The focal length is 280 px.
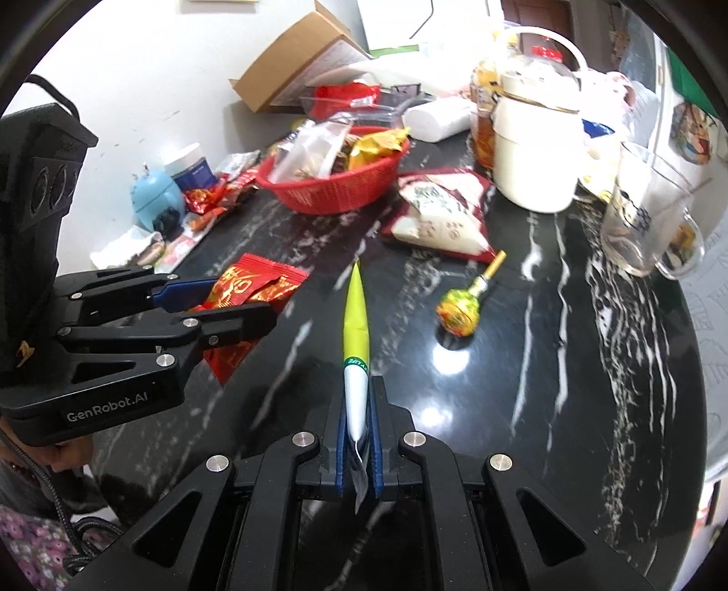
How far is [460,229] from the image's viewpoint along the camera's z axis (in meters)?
0.205

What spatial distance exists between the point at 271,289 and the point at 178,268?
249 mm

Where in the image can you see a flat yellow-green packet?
[354, 314]

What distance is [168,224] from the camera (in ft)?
1.103

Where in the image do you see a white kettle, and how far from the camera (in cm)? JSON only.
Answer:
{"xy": [532, 155], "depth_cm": 19.1}

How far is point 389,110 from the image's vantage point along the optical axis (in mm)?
399

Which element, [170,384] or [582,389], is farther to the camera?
[582,389]

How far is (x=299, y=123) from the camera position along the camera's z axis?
0.476m

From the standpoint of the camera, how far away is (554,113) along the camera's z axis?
0.150 m

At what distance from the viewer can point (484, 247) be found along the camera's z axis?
20.3cm

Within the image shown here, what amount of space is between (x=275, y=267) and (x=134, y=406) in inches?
4.22

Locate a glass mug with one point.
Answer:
[646, 218]

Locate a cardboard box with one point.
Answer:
[290,68]

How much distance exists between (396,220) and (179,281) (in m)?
0.179

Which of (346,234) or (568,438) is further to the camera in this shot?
(346,234)

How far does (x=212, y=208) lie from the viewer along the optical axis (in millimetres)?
383

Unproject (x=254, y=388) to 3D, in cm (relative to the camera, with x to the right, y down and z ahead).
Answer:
(-7.3, 5.5, 18.3)

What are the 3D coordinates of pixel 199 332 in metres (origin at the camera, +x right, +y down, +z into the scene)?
(-0.066, 0.009, 0.103)

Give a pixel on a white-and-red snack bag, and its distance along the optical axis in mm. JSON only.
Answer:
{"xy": [437, 214], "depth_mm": 209}

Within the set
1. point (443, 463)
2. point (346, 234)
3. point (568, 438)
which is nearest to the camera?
point (443, 463)

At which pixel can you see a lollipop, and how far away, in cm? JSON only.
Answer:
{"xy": [457, 312], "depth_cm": 16.3}

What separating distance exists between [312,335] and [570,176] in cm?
28.5

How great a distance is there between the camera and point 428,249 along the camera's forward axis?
0.235 meters
